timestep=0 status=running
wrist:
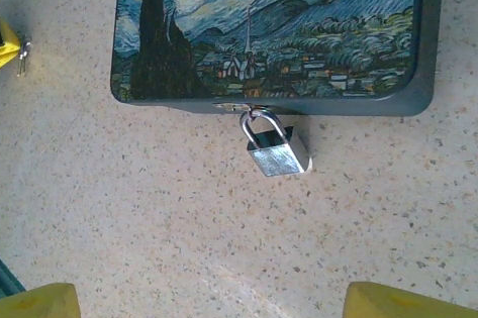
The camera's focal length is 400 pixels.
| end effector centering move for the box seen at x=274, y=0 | right: 3 cm and up: 6 cm |
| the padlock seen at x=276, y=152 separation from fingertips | 15 cm |
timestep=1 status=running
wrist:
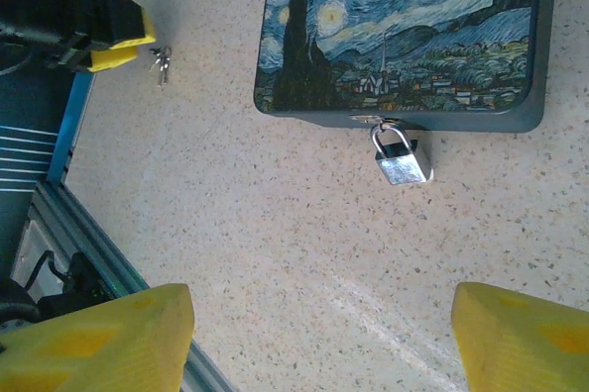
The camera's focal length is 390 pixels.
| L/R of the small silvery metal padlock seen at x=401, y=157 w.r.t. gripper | right |
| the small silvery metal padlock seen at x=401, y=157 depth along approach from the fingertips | 16 cm |
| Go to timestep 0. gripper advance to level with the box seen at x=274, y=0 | 13 cm |
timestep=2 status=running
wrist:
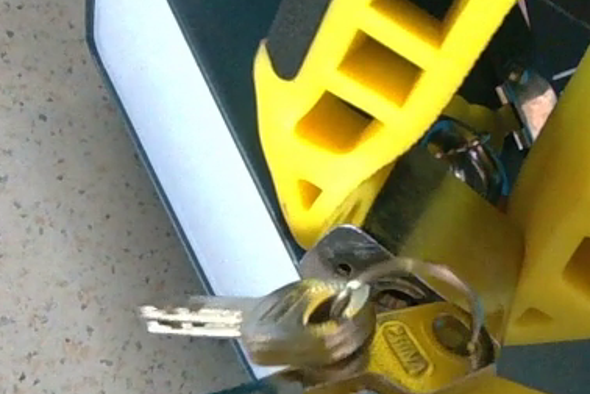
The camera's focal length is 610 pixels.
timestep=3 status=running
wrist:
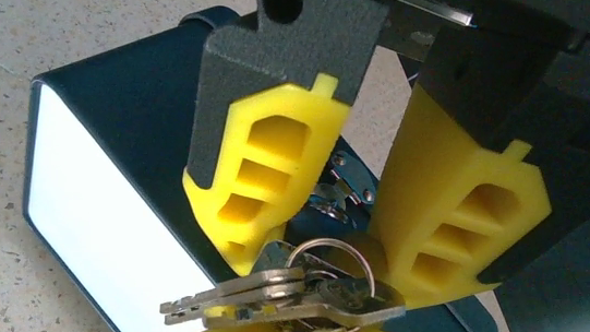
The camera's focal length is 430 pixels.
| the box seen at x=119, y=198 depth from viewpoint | 13 cm |
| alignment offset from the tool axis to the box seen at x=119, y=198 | left: 5 cm and up: 1 cm |
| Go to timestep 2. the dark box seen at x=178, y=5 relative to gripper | left: 4 cm, up: 5 cm and forward: 5 cm |
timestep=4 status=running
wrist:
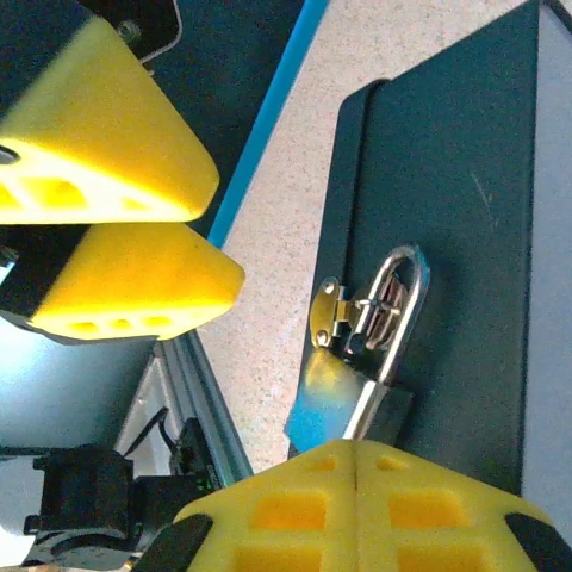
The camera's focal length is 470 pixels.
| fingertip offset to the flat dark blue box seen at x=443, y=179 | right: 2 cm, up: 4 cm and forward: 5 cm |
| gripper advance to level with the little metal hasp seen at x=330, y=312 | 5 cm |
